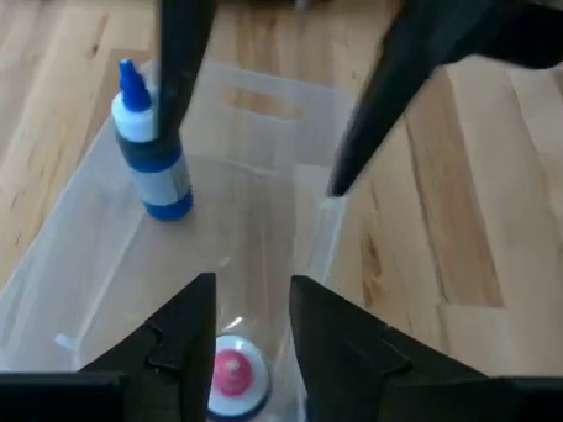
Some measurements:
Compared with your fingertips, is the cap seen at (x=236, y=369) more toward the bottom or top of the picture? bottom
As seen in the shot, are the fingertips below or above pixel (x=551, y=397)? above
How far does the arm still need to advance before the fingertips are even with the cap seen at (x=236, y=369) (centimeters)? 9.0cm
